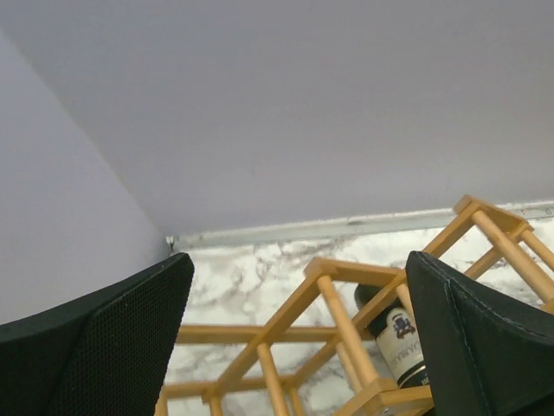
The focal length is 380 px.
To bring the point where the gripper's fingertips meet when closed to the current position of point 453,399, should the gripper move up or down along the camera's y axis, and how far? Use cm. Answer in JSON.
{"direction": "down", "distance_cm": 3.3}

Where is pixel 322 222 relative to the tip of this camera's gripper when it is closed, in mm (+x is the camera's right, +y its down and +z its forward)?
(72, 4, 508)

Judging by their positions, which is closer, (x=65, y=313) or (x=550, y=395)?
(x=550, y=395)

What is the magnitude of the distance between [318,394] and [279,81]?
0.400m

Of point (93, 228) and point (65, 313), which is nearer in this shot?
point (65, 313)

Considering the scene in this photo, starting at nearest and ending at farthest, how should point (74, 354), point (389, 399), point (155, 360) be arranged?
point (74, 354) → point (155, 360) → point (389, 399)

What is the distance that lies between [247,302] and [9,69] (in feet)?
1.366

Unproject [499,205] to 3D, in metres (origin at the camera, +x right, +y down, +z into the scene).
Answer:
(0.379, -0.004, 0.600)

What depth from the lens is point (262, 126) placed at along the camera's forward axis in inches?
20.71

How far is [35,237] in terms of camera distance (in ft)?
1.515

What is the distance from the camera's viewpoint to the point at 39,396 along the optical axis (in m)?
0.070

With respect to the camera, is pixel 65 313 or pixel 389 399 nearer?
pixel 65 313

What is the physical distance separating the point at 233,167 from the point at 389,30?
0.296 meters

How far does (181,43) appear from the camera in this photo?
0.451 m

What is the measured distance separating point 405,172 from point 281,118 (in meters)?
0.211

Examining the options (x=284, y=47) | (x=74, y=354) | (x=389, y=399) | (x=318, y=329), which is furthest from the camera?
(x=284, y=47)

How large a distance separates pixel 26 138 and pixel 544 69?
0.624 meters

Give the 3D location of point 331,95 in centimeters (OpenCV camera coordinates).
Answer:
(7.0, -14.5, 48.0)

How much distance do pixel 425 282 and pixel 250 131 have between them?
442 mm

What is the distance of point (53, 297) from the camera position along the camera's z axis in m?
0.474

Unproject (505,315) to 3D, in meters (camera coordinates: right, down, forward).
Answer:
(0.051, 0.024, 0.079)

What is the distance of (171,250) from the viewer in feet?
2.373

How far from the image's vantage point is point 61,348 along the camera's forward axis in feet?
0.248

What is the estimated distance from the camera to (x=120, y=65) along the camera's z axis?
0.479 meters

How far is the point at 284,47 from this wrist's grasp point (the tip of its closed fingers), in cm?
35.8

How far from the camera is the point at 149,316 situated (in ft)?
0.373

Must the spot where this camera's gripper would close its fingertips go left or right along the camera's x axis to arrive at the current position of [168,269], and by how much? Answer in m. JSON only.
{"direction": "left", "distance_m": 0.044}
